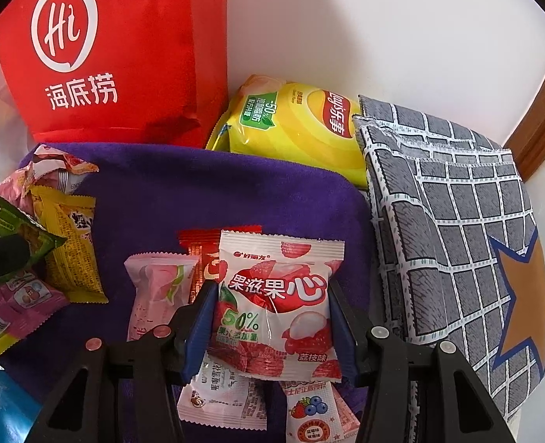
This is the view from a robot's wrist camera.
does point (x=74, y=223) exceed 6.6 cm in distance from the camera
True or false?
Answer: true
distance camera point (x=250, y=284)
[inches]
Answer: roughly 4.2 in
